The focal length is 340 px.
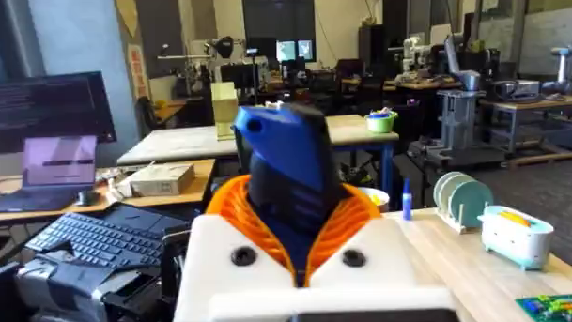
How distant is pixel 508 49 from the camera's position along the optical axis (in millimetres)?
4406

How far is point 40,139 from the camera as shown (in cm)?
162.4

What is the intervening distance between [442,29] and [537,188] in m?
2.941

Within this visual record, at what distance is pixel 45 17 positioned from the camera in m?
2.453

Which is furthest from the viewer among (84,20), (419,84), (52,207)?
(419,84)

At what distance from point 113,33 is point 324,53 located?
12.713 feet

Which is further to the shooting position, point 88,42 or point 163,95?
point 163,95

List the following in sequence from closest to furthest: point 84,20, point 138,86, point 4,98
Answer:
point 4,98 → point 84,20 → point 138,86

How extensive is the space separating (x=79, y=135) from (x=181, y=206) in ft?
2.444

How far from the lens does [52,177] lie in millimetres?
1577

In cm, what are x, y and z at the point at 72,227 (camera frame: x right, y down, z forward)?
(-55.2, 17.3, 90.3)

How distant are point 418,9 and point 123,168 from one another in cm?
518.2

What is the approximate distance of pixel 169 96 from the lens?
445.8cm

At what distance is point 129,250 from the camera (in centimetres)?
79.4

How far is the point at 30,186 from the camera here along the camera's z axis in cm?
157.6

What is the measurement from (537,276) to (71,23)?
9.832ft

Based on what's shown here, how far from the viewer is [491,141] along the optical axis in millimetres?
3581

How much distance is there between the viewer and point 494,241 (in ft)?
2.398

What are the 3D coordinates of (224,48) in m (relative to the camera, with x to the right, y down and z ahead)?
(-0.851, -1.578, 4.808)

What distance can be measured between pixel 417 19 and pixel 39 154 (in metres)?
5.422

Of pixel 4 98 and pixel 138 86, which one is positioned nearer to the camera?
pixel 4 98

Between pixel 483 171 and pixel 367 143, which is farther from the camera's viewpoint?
pixel 483 171

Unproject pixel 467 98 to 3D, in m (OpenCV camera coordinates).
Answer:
(1.747, -0.608, 3.261)
